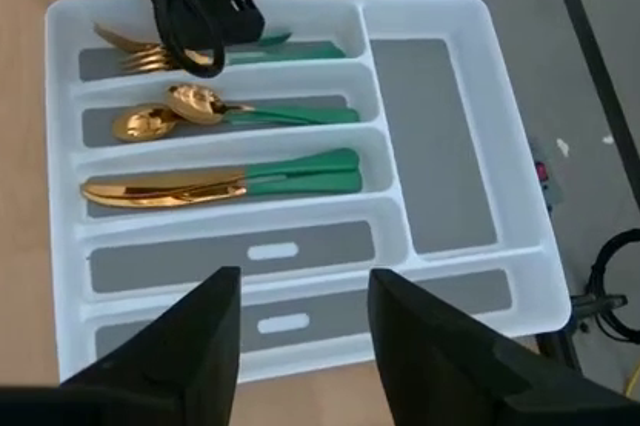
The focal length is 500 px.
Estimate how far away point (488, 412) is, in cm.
6.1
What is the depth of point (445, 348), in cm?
7.1
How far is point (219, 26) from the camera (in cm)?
31.9
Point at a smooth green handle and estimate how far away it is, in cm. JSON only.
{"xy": [343, 182], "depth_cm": 42.4}
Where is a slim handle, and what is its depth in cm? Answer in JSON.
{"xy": [293, 116], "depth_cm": 43.5}
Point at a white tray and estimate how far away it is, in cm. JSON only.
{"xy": [443, 220], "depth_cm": 44.0}
